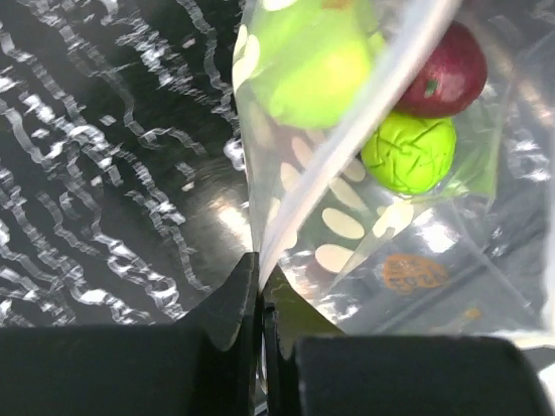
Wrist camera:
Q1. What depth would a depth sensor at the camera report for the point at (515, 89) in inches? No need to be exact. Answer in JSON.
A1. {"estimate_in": 13}

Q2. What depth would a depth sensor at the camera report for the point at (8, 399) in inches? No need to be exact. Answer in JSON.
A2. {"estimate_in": 1}

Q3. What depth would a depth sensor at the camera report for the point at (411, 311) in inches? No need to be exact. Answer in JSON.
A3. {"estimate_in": 15}

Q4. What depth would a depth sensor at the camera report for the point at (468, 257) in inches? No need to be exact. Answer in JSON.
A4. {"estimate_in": 14}

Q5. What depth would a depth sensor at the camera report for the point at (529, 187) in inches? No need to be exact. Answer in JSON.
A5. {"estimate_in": 14}

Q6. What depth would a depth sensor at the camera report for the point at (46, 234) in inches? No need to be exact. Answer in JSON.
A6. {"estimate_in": 15}

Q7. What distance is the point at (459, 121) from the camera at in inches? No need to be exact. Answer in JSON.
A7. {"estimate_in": 13}

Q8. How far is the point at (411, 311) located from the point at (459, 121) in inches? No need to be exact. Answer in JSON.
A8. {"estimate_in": 7}

